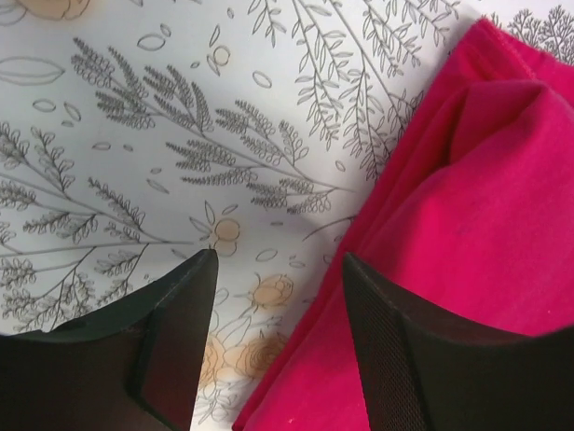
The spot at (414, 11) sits 0.137 m from the camera.
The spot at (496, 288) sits 0.155 m from the camera.
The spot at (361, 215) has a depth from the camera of 0.160 m.
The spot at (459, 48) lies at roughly 0.142 m from the camera.
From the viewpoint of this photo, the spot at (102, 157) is 0.131 m away.
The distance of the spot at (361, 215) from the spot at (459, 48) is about 0.076 m.
